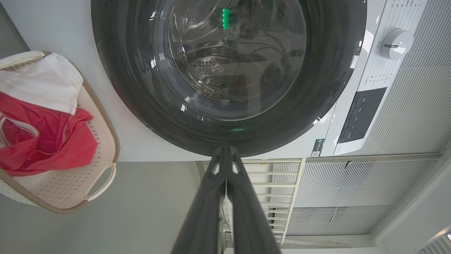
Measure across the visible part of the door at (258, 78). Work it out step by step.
Real size ≈ 49.4 cm
Edge pixels: (109, 78), (349, 78)
Size in the image = 349 − 109 = 240 px
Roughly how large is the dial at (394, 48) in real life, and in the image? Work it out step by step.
Real size ≈ 5.7 cm
Edge pixels: (392, 59), (400, 29)
Size in the image = √((400 − 392)² + (59 − 29)²) = 31 px
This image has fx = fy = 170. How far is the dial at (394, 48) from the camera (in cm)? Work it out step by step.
Distance = focal length × real size / size in the image = 170 × 5.7 / 31 = 31.3 cm
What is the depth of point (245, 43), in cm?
37.8
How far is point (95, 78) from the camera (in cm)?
39.9
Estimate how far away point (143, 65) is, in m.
0.358
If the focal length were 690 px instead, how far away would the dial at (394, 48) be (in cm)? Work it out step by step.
Distance = focal length × real size / size in the image = 690 × 5.7 / 31 = 126.9 cm
